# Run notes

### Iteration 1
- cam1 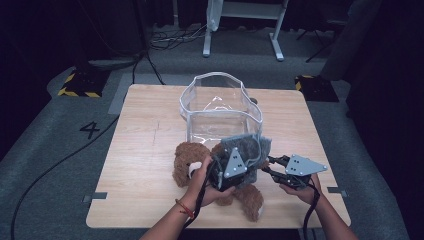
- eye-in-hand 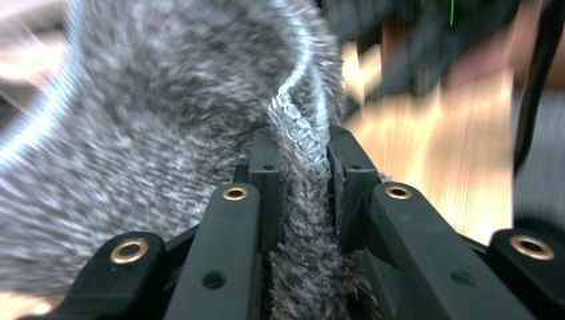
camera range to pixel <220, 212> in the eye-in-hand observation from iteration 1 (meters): 0.067
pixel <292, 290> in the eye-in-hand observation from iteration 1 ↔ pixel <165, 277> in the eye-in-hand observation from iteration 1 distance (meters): 0.043

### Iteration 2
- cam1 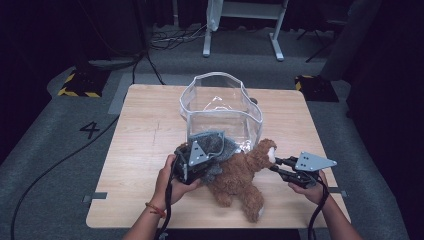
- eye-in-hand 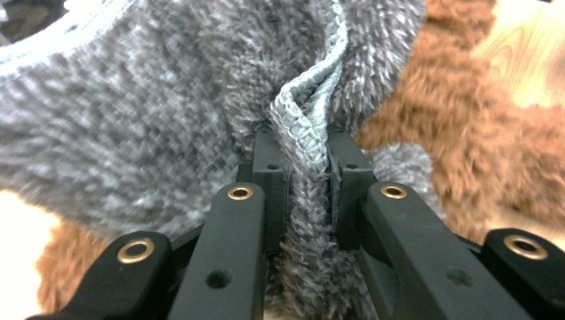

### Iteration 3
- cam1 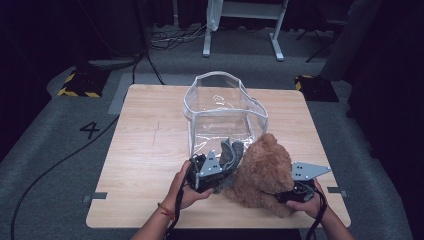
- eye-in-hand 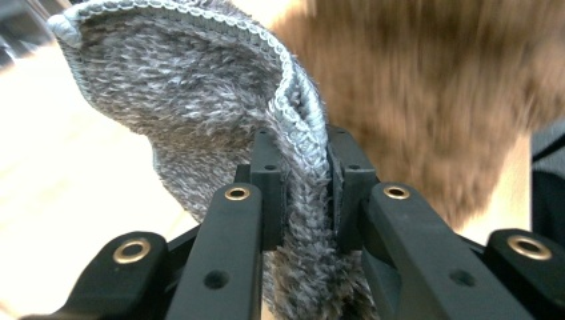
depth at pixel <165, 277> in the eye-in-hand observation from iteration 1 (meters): 0.063
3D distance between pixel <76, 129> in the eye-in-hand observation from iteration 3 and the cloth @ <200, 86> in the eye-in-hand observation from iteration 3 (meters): 0.247
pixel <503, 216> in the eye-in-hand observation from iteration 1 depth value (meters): 0.250
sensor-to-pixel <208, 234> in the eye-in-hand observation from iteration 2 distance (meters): 0.062
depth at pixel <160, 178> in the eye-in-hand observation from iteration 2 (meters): 0.116
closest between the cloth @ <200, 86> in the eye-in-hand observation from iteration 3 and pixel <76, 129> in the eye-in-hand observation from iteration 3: cloth @ <200, 86> in the eye-in-hand observation from iteration 3
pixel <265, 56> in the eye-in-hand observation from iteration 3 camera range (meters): 0.104
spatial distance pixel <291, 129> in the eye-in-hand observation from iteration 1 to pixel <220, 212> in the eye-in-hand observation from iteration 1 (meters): 0.035
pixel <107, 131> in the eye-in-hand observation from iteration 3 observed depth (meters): 0.290
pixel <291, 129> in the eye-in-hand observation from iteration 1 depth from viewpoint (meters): 0.089
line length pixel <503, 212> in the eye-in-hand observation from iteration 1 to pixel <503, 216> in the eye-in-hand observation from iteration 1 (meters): 0.004
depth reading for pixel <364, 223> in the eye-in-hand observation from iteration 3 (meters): 0.082
